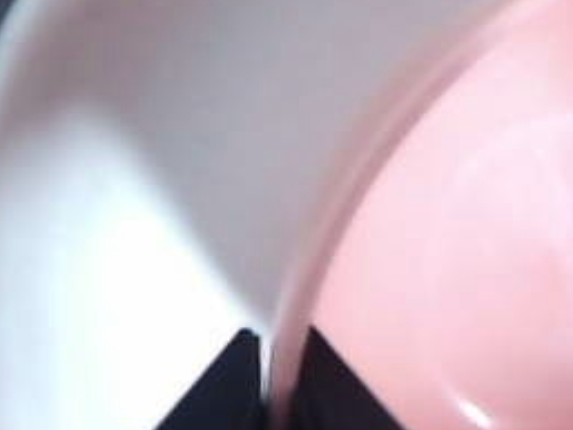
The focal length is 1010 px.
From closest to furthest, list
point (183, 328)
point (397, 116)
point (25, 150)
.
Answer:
point (397, 116), point (25, 150), point (183, 328)

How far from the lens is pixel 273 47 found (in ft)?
0.527

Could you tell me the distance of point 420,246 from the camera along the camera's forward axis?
164 millimetres

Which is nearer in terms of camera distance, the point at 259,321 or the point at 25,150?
the point at 25,150

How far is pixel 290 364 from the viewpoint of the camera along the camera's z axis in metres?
0.104

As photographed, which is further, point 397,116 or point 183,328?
point 183,328

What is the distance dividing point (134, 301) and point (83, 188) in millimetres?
20

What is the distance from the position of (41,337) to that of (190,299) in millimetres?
25

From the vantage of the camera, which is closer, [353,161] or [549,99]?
[353,161]

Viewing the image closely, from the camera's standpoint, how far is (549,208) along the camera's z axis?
0.168m

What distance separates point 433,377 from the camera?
17.0 centimetres

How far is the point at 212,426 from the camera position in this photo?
0.098 metres

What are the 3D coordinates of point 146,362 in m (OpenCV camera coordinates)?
(-0.022, 0.023, 0.164)

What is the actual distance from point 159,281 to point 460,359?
5.1 centimetres

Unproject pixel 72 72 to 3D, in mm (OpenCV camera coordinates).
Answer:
(-32, -21, 148)

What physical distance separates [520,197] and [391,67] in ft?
0.099

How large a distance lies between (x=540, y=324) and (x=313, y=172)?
0.046 meters

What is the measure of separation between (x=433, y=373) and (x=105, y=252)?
0.057m

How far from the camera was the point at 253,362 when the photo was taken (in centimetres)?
11.3

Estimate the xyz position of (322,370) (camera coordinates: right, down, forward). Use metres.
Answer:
(0.004, 0.016, 0.110)

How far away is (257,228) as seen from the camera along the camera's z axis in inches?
6.55

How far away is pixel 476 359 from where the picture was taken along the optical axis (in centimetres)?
17.2

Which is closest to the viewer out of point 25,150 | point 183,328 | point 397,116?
point 397,116
